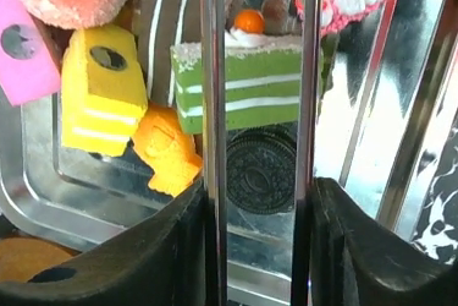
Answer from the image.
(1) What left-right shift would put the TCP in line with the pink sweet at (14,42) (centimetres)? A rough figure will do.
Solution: left by 12 cm
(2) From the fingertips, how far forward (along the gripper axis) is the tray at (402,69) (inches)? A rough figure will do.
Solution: 3 in
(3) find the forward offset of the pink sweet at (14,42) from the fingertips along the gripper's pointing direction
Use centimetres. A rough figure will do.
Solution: 10 cm
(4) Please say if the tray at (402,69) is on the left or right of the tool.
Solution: right
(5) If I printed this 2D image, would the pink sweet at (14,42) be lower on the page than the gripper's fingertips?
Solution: no
